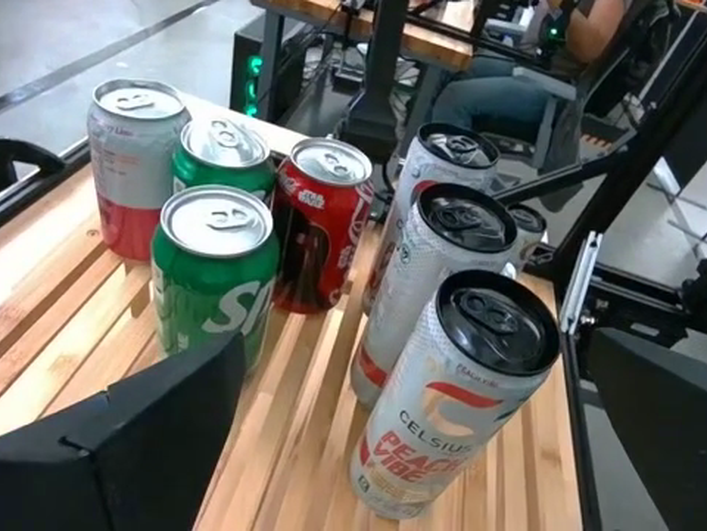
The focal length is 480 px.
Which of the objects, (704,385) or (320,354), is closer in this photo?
(704,385)

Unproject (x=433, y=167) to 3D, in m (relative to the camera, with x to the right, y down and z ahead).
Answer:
(0.048, -0.058, 0.283)

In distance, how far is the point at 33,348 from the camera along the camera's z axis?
12.18 inches

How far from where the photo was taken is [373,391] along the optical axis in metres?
0.31

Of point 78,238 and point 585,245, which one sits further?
point 585,245

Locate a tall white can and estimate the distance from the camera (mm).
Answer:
(452, 397), 187 mm

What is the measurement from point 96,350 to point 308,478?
161 millimetres

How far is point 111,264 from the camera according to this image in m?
0.37

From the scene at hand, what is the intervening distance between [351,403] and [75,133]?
7.619 feet

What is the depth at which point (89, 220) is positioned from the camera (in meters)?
0.40

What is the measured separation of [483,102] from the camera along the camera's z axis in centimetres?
191.2

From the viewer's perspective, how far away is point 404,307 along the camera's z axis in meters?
0.26

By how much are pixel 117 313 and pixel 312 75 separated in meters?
2.54

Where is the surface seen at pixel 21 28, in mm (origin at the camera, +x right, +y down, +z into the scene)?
(-1848, -1319, 2748)

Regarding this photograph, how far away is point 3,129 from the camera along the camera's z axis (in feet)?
6.84

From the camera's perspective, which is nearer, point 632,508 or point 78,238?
point 78,238

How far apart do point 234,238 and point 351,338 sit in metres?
0.15

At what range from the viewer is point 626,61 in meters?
1.90
